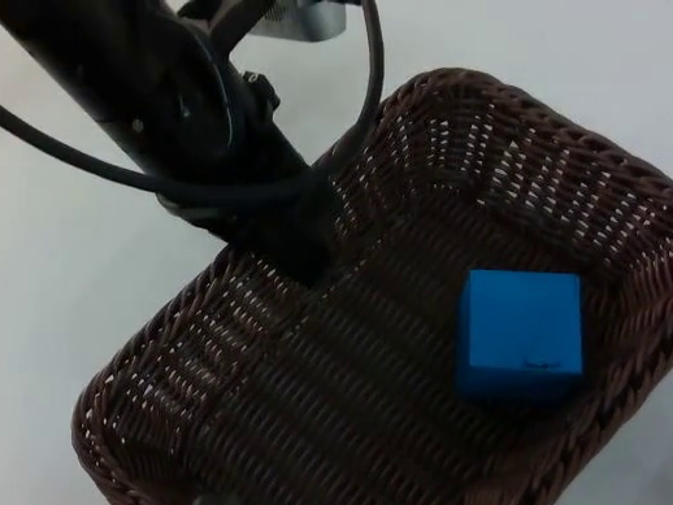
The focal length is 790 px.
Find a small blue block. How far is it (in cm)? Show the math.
Location: (521, 340)
Edge pixels: (518, 399), (523, 273)
Size in pixels = √((523 - 518)² + (399 - 273)²) = 126 px
Physical size ≈ 6.3 cm
Depth = focal length × physical size / size in pixels = 790 × 6.3 / 126 = 39.5 cm
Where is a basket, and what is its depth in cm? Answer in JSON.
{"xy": [389, 492], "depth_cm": 40.2}
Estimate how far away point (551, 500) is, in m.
0.334
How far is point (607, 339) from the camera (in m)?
0.420
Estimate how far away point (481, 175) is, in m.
0.451
